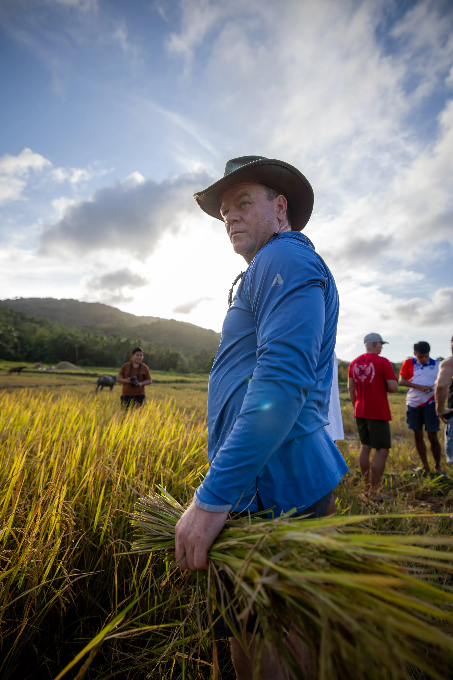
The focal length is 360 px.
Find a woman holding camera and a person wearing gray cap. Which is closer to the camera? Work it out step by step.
Woman holding camera: pixel (134, 379), depth ≈ 480.0 cm
Person wearing gray cap: pixel (372, 408), depth ≈ 334.0 cm
Compare the depths: 334.0 < 480.0
Closer to the camera: person wearing gray cap
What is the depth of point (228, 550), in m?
0.997
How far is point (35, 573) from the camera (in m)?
1.318
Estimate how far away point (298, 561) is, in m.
0.882
